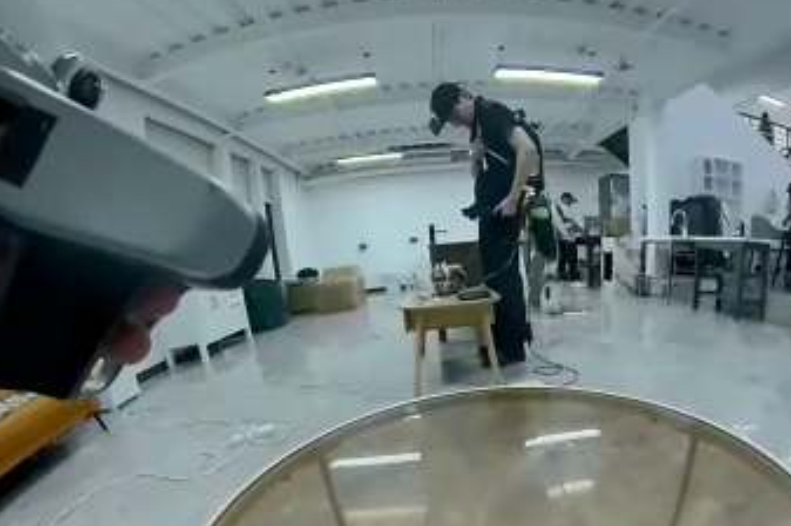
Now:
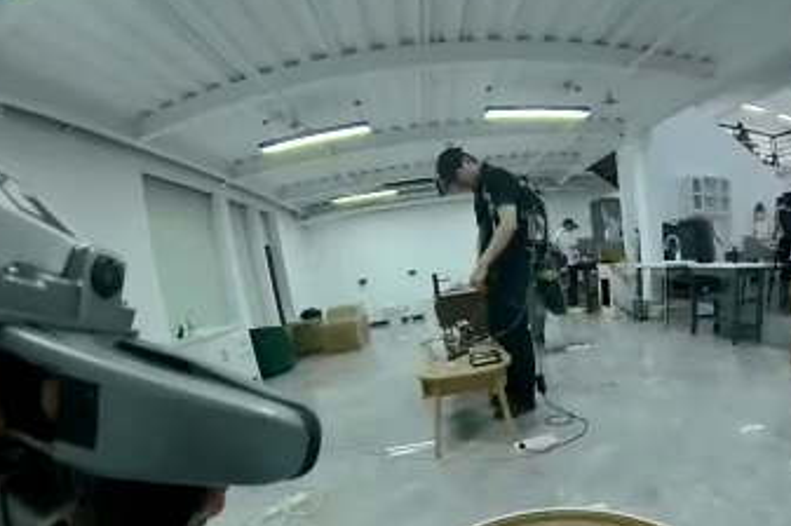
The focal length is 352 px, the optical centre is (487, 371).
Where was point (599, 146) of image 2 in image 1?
[611, 120]
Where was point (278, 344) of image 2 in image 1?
[270, 298]
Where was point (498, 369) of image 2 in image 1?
[486, 305]
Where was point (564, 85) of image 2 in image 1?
[578, 49]
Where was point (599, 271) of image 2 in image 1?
[603, 245]
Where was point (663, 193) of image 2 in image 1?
[673, 172]
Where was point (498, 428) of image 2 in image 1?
[484, 375]
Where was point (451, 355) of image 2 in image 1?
[439, 293]
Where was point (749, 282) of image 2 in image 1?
[756, 261]
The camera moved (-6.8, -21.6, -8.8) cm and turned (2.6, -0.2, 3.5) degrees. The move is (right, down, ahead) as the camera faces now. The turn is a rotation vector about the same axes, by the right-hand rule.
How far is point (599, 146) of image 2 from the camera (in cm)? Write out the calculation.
In image 1: (611, 120)
Lens distortion: too large to triangulate
Estimated depth ≈ 473.2 cm
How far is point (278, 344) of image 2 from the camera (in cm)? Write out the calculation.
In image 1: (270, 298)
Lens distortion: too large to triangulate
Estimated depth ≈ 395.7 cm
